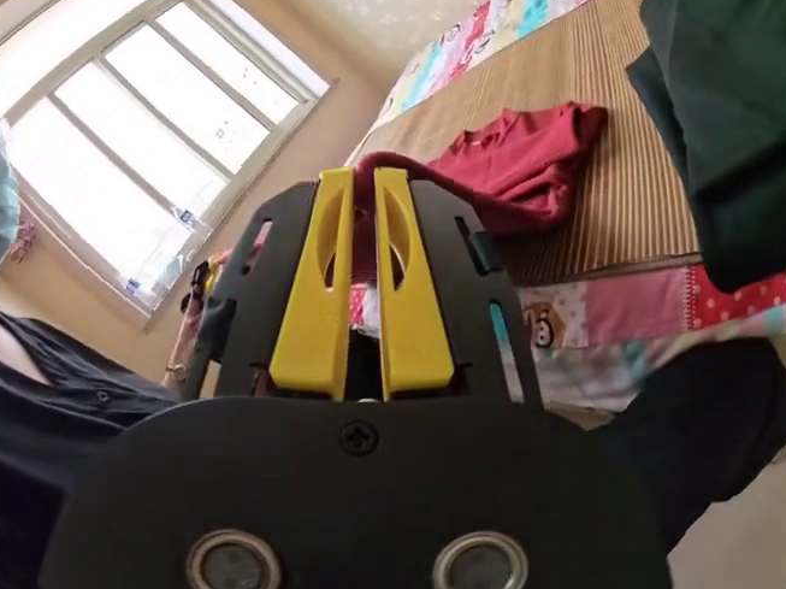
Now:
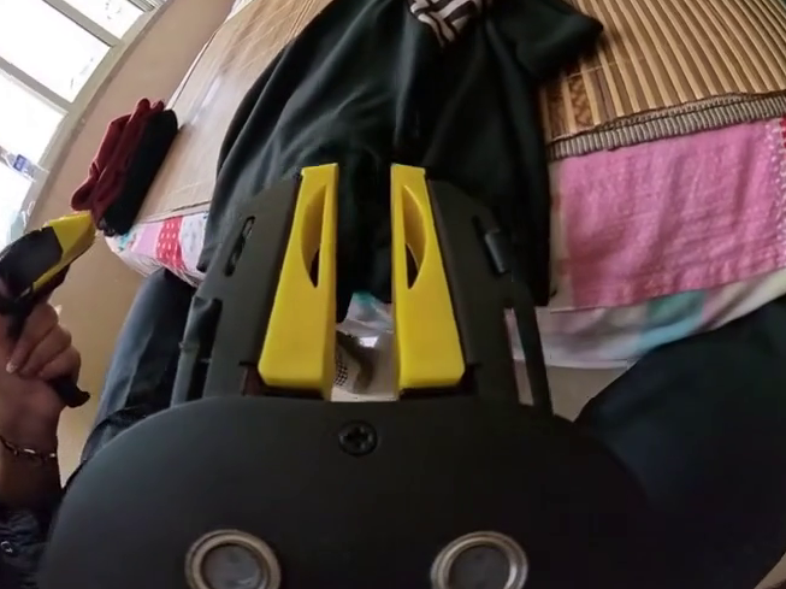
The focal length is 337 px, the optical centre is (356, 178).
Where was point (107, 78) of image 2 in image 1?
[270, 160]
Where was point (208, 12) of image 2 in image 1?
[356, 110]
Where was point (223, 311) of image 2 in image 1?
on the gripper
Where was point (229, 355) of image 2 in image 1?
on the gripper
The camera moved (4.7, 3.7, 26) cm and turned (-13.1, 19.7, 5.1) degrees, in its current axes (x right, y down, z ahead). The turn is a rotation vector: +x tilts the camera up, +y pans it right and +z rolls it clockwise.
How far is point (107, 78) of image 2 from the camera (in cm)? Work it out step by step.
In image 1: (270, 160)
Lens distortion: too large to triangulate
Estimated depth: about 134.8 cm
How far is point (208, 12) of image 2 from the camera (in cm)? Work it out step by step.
In image 1: (356, 110)
Lens distortion: too large to triangulate
Estimated depth: about 170.6 cm
